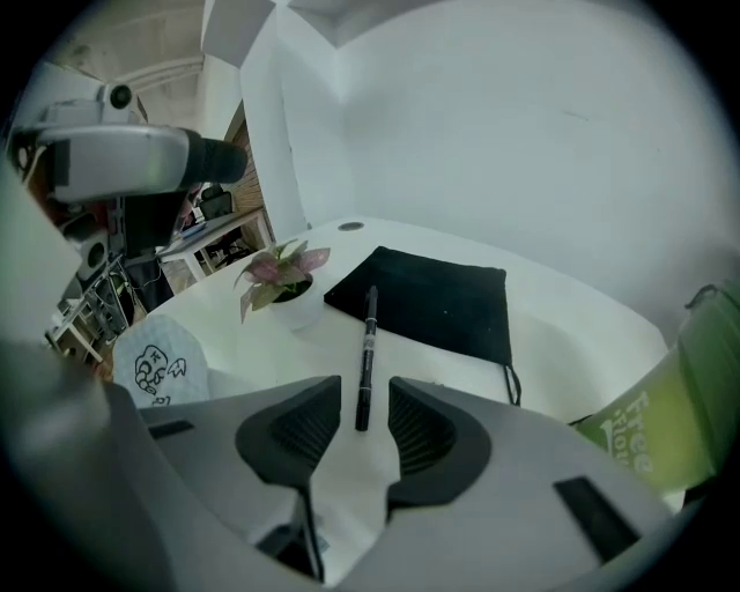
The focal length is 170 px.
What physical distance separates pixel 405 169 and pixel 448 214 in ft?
0.520

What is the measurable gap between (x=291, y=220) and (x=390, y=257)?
472mm

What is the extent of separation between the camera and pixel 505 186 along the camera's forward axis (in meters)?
0.260

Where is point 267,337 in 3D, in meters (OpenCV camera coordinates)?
(-0.108, 0.048, 0.168)

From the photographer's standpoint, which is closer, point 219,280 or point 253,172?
point 219,280

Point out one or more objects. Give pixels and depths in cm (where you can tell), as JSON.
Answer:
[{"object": "pen", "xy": [365, 346], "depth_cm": 14.6}, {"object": "pouch", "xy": [439, 302], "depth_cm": 17.9}, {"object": "bench", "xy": [544, 346]}]

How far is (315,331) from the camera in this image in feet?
0.561

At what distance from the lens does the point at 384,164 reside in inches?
16.19

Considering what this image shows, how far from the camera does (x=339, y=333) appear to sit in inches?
6.58

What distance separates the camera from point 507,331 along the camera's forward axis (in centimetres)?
13.7

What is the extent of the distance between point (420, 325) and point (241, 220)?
4.901ft

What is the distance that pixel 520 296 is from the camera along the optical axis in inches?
7.15

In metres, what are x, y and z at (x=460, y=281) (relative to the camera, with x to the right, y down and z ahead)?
(0.113, -0.013, 0.200)

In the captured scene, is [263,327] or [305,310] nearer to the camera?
[305,310]

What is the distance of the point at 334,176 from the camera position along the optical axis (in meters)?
0.474

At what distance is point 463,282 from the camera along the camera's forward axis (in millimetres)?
197

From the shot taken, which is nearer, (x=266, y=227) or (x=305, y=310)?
(x=305, y=310)

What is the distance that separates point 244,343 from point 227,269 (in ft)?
0.803
